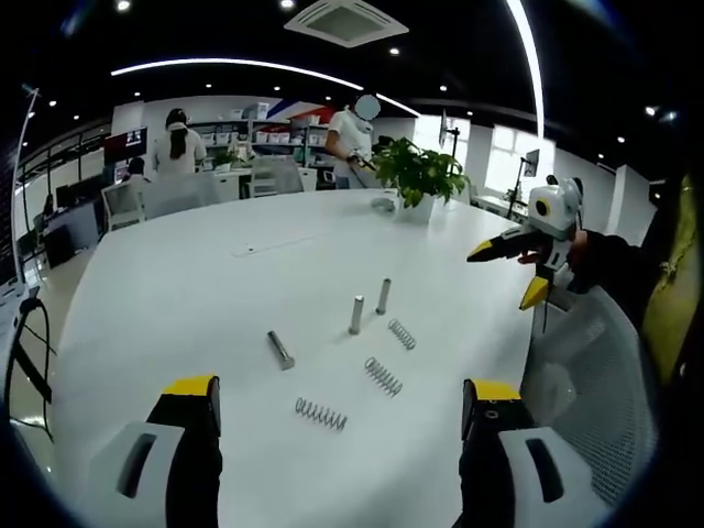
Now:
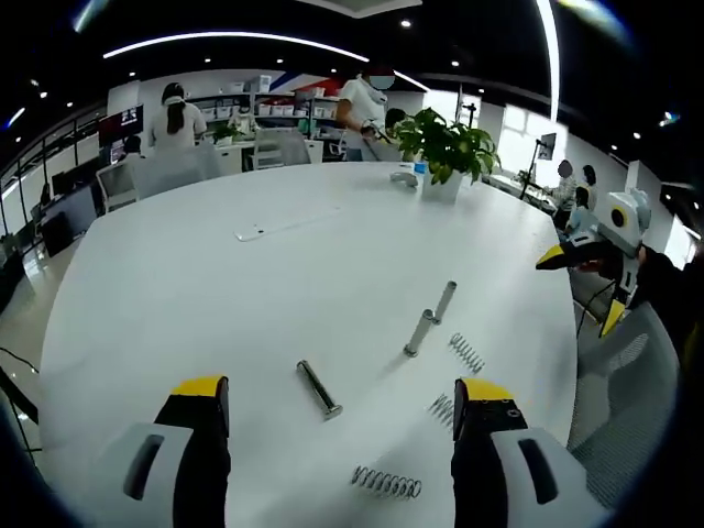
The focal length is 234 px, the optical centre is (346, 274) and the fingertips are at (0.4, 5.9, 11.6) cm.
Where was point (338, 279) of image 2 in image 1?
[309, 284]
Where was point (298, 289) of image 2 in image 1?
[277, 290]
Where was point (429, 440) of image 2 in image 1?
[361, 390]
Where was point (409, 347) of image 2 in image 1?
[352, 328]
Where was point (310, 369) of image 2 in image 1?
[276, 337]
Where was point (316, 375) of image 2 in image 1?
[281, 342]
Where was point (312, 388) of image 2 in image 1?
[276, 350]
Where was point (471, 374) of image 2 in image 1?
[405, 352]
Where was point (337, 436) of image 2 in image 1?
[289, 379]
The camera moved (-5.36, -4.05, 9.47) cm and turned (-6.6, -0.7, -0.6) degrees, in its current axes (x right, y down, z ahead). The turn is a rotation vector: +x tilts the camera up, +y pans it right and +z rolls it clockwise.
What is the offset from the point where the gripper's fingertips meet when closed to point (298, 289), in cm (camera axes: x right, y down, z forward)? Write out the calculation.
In image 1: (277, 290)
Lens distortion: small
Without the rotation = (277, 290) rotated by (6.6, 0.7, 0.6) degrees = (280, 262)
Disparity in y = 262 - 289 = -27 px
Pixels from centre = 262 - 274 = -12 px
Depth = (focal length * move down - pixels from centre * move ahead) / disparity = (234 * (-4.05) - (-12) * 9.47) / (-27) = (-947.7 - (-113.64)) / (-27) = -834.06 / (-27) = 30.9 cm
Right of the camera = (x - centre x) * depth / focal length = (298 - 346) * 30.9 / 234 = -6.3 cm
Down from the camera = (y - centre y) * depth / focal length = (289 - 274) * 30.9 / 234 = 2.0 cm
Offset = (right, down, depth) - fingertips = (-6.3, 2.0, 30.9) - (0.4, 5.9, 11.6) = (-6.7, -3.9, 19.3) cm
Would closing now pinch that exact spot? no
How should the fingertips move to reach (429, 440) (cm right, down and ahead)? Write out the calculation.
In image 1: (361, 390)
Lens distortion: too large to triangulate
Depth by eye ≈ 15.4 cm
Right of the camera ≈ 7.2 cm
Down from the camera ≈ 14.3 cm
Offset = (right, down, depth) - fingertips = (7.2, 14.3, 15.4) - (0.4, 5.9, 11.6) = (6.8, 8.4, 3.8) cm
Would closing now pinch that exact spot? no
